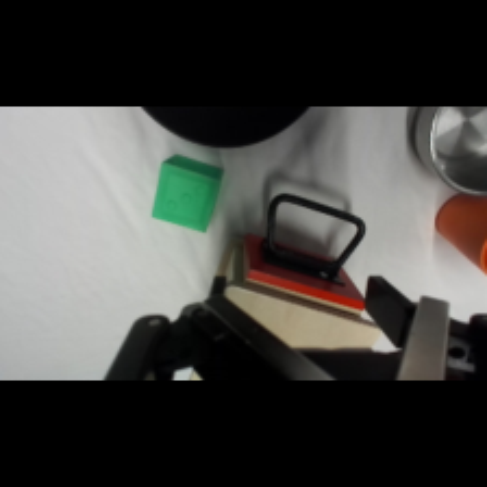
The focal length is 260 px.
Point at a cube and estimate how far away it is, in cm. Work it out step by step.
Location: (188, 194)
Edges: (160, 184), (216, 201)
Apparent size = √((216 − 160)² + (201 − 184)²) = 59 px
True size ≈ 5.5 cm
Distance from the camera = focal length × true size / apparent size = 260 × 5.5 / 59 = 24.2 cm
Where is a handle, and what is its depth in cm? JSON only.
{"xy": [314, 231], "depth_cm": 32.0}
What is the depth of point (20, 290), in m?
0.352
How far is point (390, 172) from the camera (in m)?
0.293
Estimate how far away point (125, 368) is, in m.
0.079
